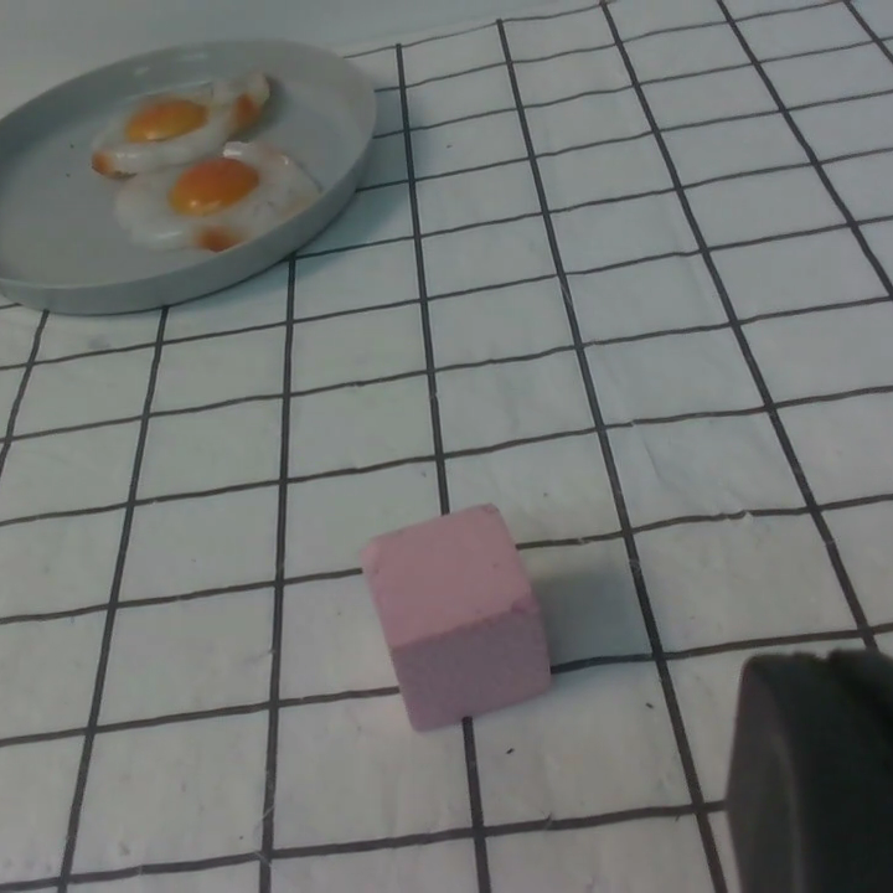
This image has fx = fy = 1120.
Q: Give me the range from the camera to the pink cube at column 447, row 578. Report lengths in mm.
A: 254mm.
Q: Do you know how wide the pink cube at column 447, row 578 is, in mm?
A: 34mm.
